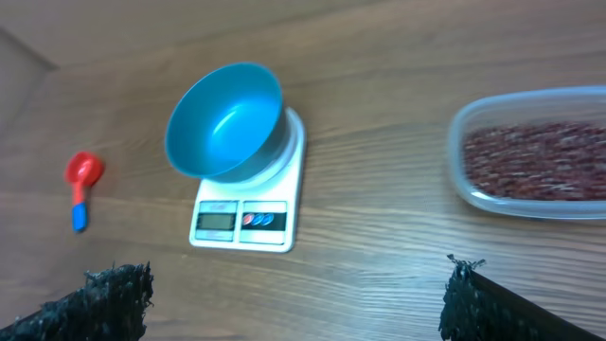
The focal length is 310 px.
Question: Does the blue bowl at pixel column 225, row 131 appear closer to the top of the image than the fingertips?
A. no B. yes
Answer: B

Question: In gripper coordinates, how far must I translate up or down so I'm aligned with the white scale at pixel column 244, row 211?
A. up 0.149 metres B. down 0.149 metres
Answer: B

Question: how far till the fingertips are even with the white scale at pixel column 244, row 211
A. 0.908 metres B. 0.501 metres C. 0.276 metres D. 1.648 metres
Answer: C

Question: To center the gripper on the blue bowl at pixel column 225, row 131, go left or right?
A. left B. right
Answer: A

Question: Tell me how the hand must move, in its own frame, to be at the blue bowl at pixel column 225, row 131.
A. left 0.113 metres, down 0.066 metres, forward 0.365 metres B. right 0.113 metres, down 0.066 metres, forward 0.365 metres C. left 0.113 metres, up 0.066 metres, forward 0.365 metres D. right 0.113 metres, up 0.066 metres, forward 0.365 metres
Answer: A

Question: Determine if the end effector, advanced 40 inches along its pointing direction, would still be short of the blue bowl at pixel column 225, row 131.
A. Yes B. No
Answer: B

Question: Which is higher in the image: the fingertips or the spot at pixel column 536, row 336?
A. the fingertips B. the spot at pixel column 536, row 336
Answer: A

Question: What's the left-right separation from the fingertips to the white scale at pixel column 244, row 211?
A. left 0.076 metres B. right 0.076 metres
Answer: A

